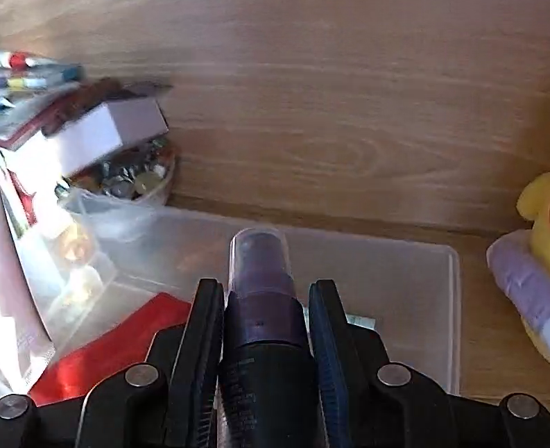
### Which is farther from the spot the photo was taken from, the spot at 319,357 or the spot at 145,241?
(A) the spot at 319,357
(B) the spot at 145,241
B

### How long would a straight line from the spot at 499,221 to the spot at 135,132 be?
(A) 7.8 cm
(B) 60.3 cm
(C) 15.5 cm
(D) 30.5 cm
D

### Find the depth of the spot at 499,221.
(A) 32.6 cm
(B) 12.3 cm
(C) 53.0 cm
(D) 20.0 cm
A

